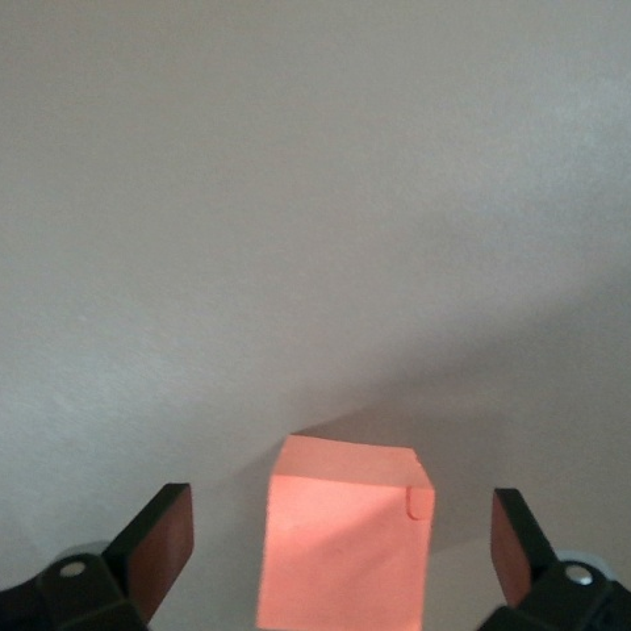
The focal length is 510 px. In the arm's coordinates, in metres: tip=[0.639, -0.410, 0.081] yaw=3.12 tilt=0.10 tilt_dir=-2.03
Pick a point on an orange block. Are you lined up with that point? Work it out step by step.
Orange block: pixel (349, 529)
Where the gripper would land: (344, 488)
Offset right in the picture ≈ 0.001 m
Offset up in the picture ≈ -0.015 m
Picture right, in the arm's axes = (cos(yaw), sin(yaw)) = (cos(3.12), sin(3.12)) = (-1.000, 0.022)
Picture up, in the arm's axes = (-sin(yaw), cos(yaw)) = (-0.022, -1.000)
Move = offset right * picture right + offset up * picture up = 0.001 * (-1.000, 0.022) + (-0.015) * (-0.022, -1.000) = (-0.001, 0.015) m
Target = tip + move = (0.639, -0.410) + (-0.001, 0.015) = (0.638, -0.395) m
Distance to move = sqrt((-0.001)^2 + 0.015^2) = 0.015 m
Lined up (within 0.02 m)? 0.015 < 0.02, so yes
